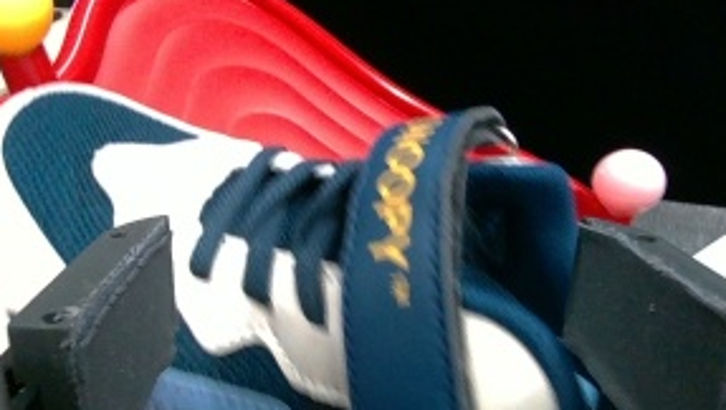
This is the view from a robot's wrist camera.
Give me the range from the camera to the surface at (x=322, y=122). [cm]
27.3

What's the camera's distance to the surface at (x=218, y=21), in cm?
27.8

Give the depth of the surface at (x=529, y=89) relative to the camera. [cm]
152.2

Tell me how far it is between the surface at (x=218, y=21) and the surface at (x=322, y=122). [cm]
7.6

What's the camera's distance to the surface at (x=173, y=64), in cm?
25.2

